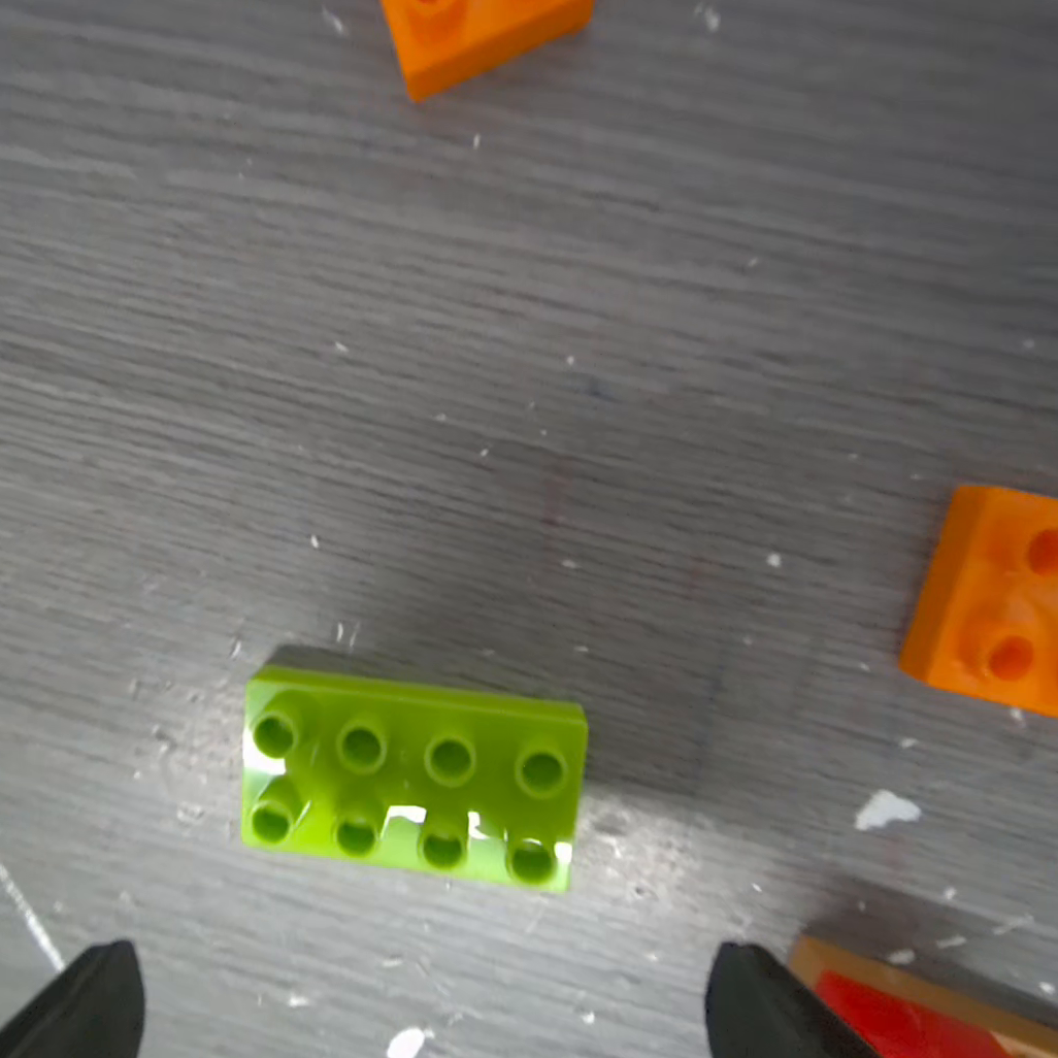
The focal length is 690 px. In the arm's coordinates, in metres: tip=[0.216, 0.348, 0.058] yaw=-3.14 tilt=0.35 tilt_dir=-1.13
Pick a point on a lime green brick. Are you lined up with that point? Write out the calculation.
Lime green brick: at (415, 777)
Spot straight below the gripper: (473, 867)
Offset right in the image ~ -0.010 m
Offset up in the image ~ 0.015 m
Image right, in the arm's axes = (cos(yaw), sin(yaw)) = (cos(-3.14), sin(-3.14)) = (-1.000, -0.002)
Image up, in the arm's axes = (-sin(yaw), cos(yaw)) = (0.002, -1.000)
Move = offset right * image right + offset up * image up = -0.010 * (-1.000, -0.002) + 0.015 * (0.002, -1.000) = (0.010, -0.015) m
Goal = tip + move = (0.216, 0.348) + (0.010, -0.015) = (0.226, 0.333) m
Length of the move = sqrt(0.010**2 + (-0.015)**2) = 0.018 m
Lined up (within 0.02 m)? 0.018 < 0.02, so yes
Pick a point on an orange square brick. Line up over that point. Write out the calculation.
Orange square brick: at (1054, 592)
Spot straight below the gripper: (473, 867)
Offset right in the image ~ 0.090 m
Offset up in the image ~ 0.047 m
Image right, in the arm's axes = (cos(yaw), sin(yaw)) = (cos(-3.14), sin(-3.14)) = (-1.000, -0.002)
Image up, in the arm's axes = (-sin(yaw), cos(yaw)) = (0.002, -1.000)
Move = offset right * image right + offset up * image up = 0.090 * (-1.000, -0.002) + 0.047 * (0.002, -1.000) = (-0.090, -0.047) m
Goal = tip + move = (0.216, 0.348) + (-0.090, -0.047) = (0.126, 0.301) m
Length of the move = sqrt((-0.090)**2 + (-0.047)**2) = 0.102 m
Already lined up (within 0.02 m)? 0.102 >= 0.02, so no
